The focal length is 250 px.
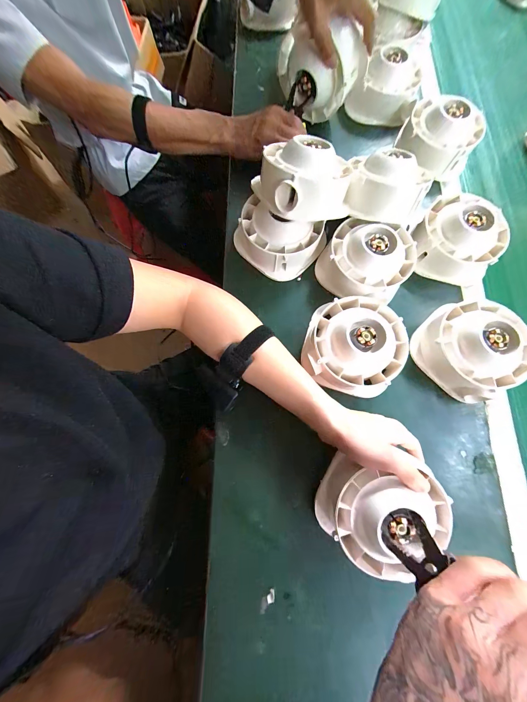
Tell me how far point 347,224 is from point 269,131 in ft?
0.68

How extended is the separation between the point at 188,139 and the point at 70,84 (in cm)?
17.3

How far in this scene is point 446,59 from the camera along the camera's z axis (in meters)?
0.60

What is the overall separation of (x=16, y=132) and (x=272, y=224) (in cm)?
120.8

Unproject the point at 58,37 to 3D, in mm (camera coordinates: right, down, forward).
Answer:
(-352, -539, 425)

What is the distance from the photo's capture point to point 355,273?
36.8 cm

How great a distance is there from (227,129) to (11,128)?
1.04 m

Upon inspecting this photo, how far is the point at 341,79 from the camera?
0.40m

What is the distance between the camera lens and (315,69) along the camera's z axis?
0.40m

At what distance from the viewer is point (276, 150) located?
35.6cm

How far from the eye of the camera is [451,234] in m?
0.39

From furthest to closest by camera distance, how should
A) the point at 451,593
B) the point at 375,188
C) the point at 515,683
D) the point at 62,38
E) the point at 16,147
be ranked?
the point at 16,147 > the point at 62,38 > the point at 375,188 > the point at 451,593 > the point at 515,683

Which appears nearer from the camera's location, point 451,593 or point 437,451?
point 451,593

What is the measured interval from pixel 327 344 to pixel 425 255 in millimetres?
241

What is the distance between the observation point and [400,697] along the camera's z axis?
158 millimetres

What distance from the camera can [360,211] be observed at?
389 mm

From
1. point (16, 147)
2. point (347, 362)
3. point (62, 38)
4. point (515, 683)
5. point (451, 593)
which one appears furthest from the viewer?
point (16, 147)

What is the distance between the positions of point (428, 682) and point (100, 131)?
73.7cm

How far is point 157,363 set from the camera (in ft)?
1.86

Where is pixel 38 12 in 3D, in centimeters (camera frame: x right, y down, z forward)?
(-36.4, -54.7, 40.0)

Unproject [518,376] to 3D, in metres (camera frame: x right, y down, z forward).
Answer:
(0.352, 0.035, 0.341)

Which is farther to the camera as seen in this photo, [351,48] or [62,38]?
[62,38]

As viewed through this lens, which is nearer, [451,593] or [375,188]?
[451,593]
